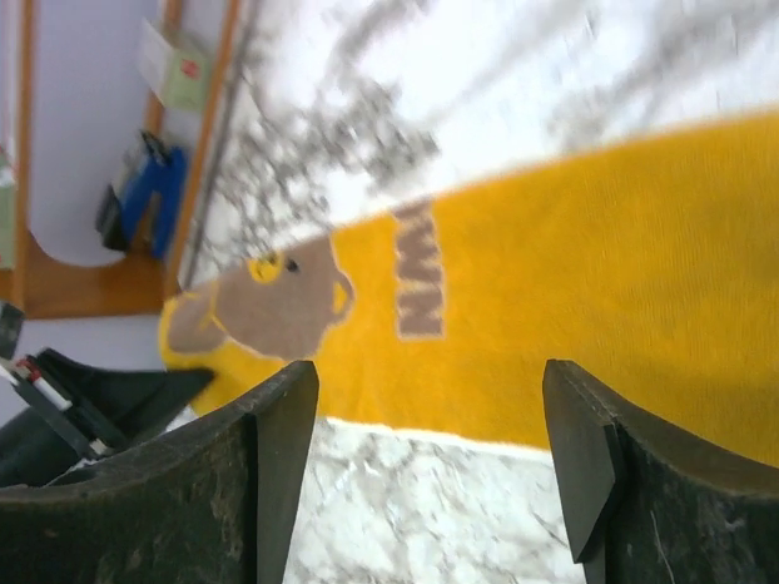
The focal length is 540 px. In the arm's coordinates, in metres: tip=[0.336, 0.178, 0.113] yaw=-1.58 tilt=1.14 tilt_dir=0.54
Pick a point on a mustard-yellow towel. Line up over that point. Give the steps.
Mustard-yellow towel: at (679, 260)
Going straight down, the gripper lands at: (617, 352)
Offset right in the image: about 0.026 m
Offset up in the image: about 0.034 m
Image right, in the arm's axes = (cos(yaw), sin(yaw)) = (cos(-1.58), sin(-1.58)) = (-0.009, -1.000)
Image up, in the arm's axes = (-sin(yaw), cos(yaw)) = (1.000, -0.009)
Move = offset right * image right + offset up * image up = 0.026 * (-0.009, -1.000) + 0.034 * (1.000, -0.009) = (0.034, -0.026) m
Target = tip + move = (0.336, 0.178) + (0.034, -0.026) = (0.370, 0.152) m
Distance to move = sqrt(0.034^2 + (-0.026)^2) = 0.043 m
Lined up already (within 0.02 m)? 0.043 >= 0.02, so no
